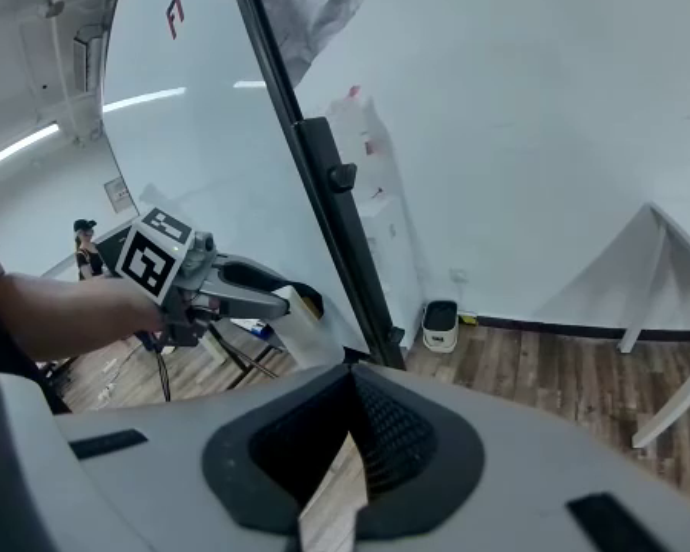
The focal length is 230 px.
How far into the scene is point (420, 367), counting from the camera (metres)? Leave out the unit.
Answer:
1.187
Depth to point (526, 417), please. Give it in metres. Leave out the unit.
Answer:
0.057
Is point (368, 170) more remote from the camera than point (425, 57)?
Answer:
Yes.
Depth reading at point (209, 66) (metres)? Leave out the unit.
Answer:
0.188
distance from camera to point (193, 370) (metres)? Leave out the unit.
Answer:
1.741
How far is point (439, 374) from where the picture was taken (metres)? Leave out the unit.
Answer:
1.114
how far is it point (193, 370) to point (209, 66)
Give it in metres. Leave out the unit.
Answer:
2.205
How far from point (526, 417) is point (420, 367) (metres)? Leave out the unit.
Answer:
1.267
